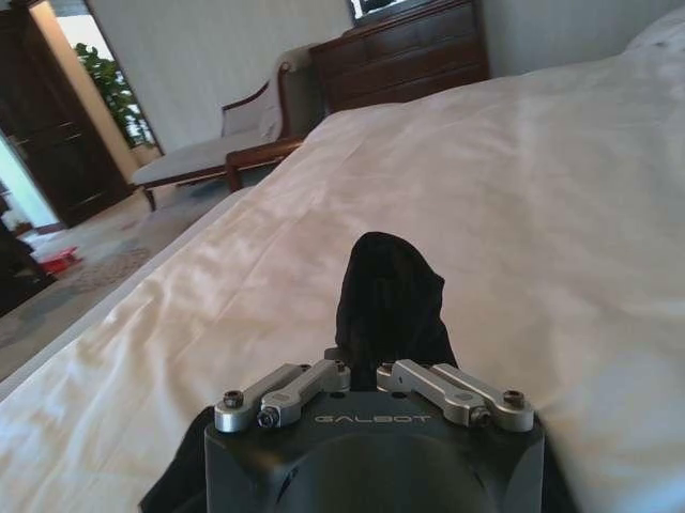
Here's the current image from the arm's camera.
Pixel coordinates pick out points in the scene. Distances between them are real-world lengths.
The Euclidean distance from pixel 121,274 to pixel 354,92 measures 2.00 meters.
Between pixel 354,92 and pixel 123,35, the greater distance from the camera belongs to pixel 123,35.
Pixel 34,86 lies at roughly 4.00 meters from the camera.
